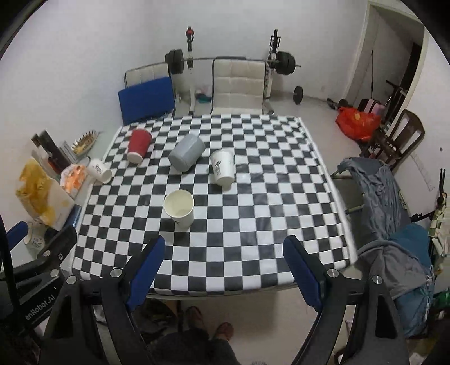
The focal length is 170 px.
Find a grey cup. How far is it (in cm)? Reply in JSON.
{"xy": [189, 148], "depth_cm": 51.5}
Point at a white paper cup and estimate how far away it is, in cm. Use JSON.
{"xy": [96, 169], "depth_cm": 49.2}
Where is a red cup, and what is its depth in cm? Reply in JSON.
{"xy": [141, 138], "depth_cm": 55.7}
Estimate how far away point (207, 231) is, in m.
0.45
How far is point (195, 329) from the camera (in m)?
0.76
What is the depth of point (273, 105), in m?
2.14
